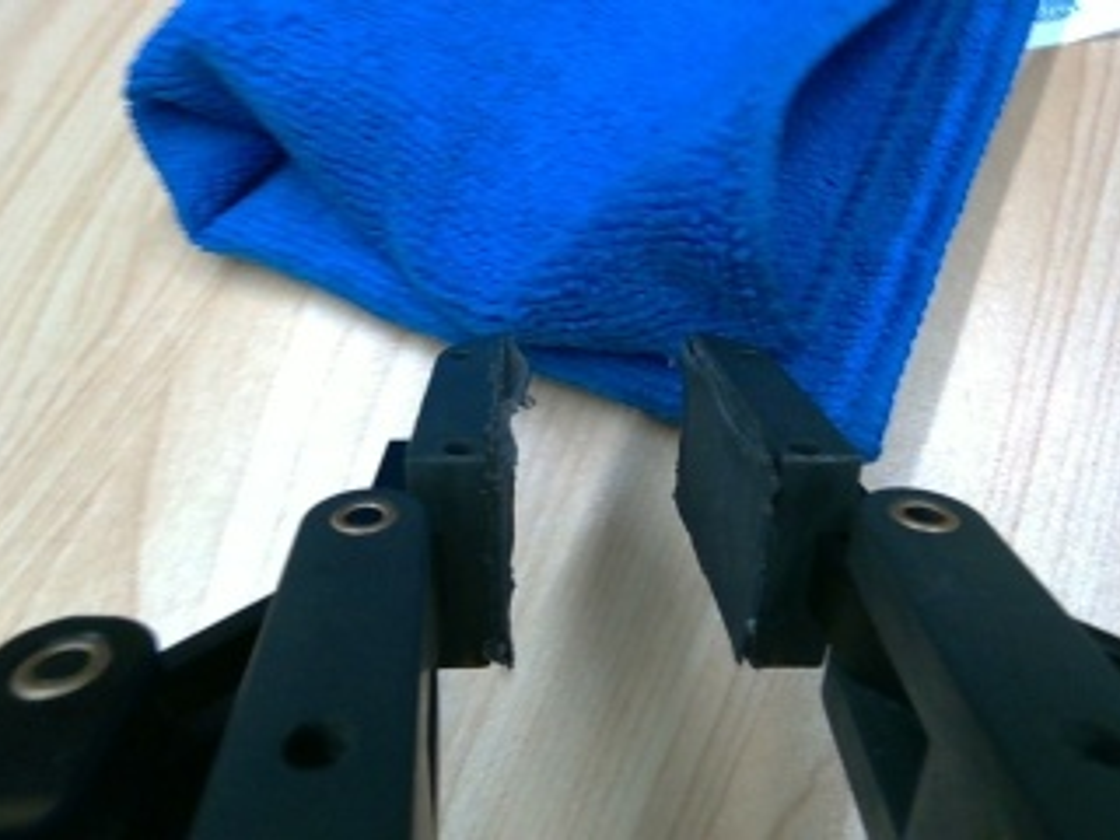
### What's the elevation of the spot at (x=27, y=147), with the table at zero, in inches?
0 inches.

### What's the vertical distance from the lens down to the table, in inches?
5 inches.

